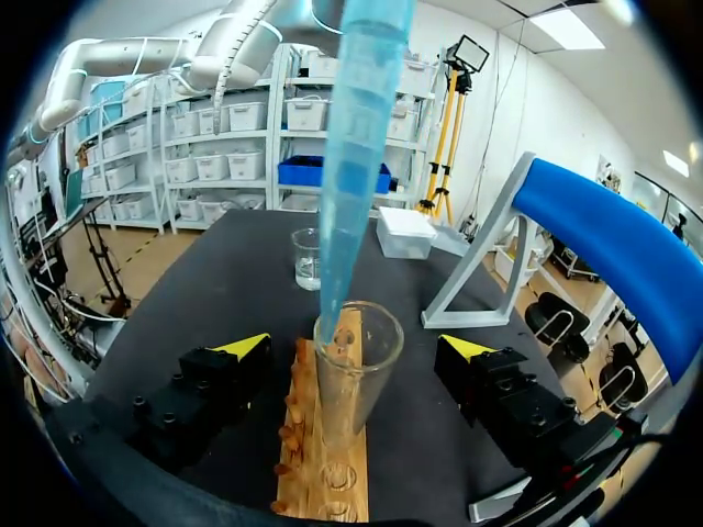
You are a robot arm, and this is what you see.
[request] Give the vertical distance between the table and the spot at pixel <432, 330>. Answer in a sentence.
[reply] The spot at pixel <432, 330> is 0.0 cm above the table.
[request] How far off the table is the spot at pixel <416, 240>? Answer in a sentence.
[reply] Measured up from the table, the spot at pixel <416, 240> is at 4.8 cm.
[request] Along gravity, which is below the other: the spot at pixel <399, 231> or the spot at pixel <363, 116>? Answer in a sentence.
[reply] The one that's lower is the spot at pixel <399, 231>.
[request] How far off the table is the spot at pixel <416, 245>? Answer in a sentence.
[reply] The spot at pixel <416, 245> is 3.5 cm above the table.
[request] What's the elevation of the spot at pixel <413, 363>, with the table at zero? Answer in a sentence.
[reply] Relative to the table, the height of the spot at pixel <413, 363> is 0.0 cm.
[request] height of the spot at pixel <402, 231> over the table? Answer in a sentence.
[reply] The spot at pixel <402, 231> is 6.2 cm above the table.
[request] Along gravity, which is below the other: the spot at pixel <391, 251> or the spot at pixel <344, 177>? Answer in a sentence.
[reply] The one that's lower is the spot at pixel <391, 251>.
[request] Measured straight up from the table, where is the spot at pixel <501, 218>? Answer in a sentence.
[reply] The spot at pixel <501, 218> is 18.4 cm above the table.
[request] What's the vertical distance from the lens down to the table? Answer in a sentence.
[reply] The camera is 24.7 cm above the table.
